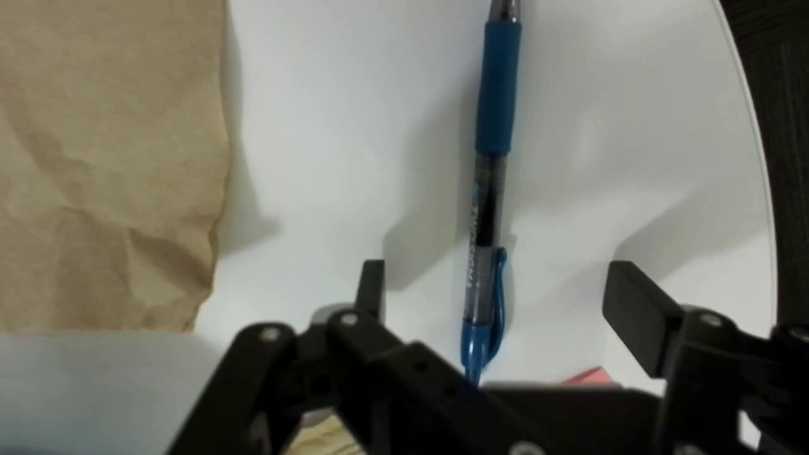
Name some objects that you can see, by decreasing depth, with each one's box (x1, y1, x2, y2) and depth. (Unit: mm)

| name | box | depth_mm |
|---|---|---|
| blue pen | [461, 0, 521, 385] | 160 |
| brown paper bag | [0, 0, 229, 332] | 155 |

